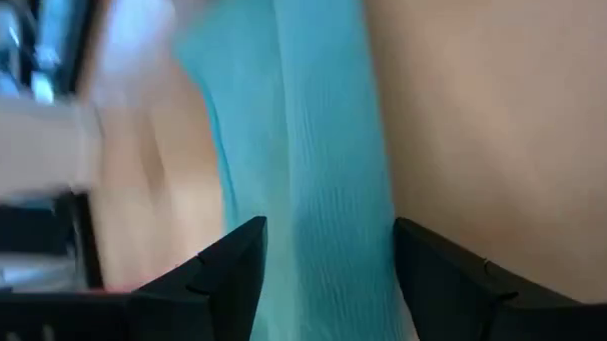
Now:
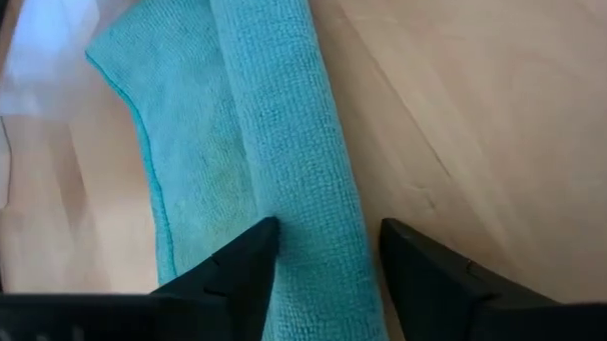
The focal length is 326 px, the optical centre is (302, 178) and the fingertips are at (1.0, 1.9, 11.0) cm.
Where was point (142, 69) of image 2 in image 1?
[217, 68]
